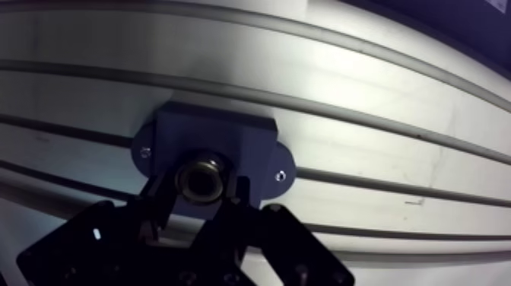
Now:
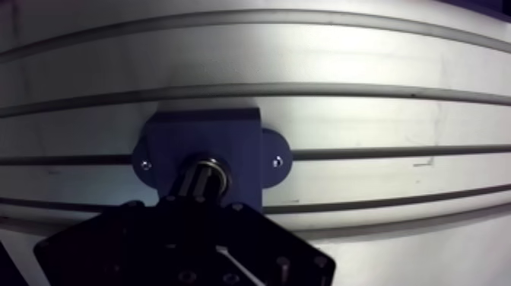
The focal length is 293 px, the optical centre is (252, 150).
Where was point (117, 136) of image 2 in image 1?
[121, 116]
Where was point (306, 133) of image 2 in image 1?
[313, 153]
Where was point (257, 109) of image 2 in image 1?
[273, 120]
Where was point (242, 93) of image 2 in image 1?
[261, 101]
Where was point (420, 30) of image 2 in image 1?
[440, 76]
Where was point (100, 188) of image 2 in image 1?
[90, 166]
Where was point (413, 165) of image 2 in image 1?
[404, 202]
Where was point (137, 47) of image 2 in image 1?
[164, 29]
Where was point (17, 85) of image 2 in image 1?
[26, 39]
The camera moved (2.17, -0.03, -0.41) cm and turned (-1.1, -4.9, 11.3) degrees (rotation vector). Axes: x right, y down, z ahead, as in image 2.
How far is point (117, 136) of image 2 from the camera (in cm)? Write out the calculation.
In image 1: (121, 116)
Lens distortion: too large to triangulate
Estimated depth ~ 20.7 cm
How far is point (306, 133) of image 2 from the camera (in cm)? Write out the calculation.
In image 1: (313, 153)
Lens distortion: small
Without the rotation = (313, 153) rotated by (1.1, 4.9, -11.3) degrees = (338, 133)
Shift in x = 338 - 306 = 32 px
Pixels from centre = 338 - 252 = 86 px
Depth = (focal length * move right - pixels from centre * move ahead) / shift = (293 * 2.17 - 86 * (-0.41)) / 32 = (635.81 - (-35.26)) / 32 = 671.07 / 32 = 21.0 cm
